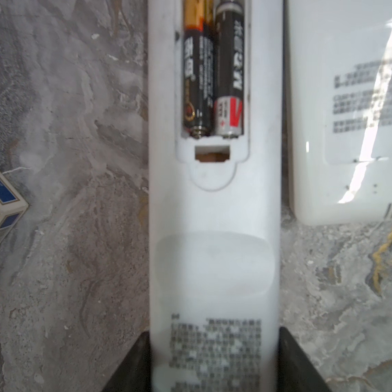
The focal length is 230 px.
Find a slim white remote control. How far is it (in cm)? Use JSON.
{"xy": [211, 231], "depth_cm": 7.6}
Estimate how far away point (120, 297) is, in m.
0.153
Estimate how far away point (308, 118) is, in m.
0.089
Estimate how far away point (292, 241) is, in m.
0.121
